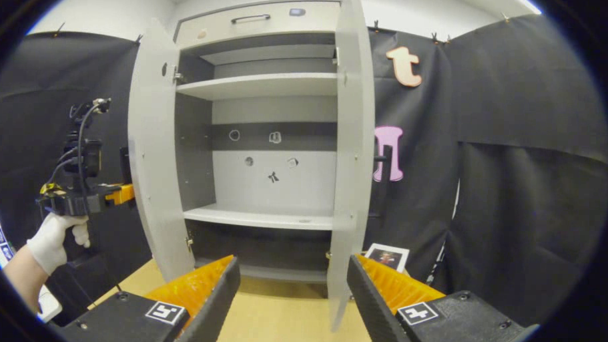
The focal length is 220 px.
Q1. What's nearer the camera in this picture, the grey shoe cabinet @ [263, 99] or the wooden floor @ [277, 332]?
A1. the wooden floor

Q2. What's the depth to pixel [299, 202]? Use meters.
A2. 0.615 m

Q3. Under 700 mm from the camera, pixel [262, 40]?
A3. yes

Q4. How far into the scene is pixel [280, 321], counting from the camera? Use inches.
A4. 15.4 in

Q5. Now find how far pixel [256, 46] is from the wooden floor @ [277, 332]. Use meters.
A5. 0.741 m

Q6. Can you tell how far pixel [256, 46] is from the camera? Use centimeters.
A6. 39.1 cm

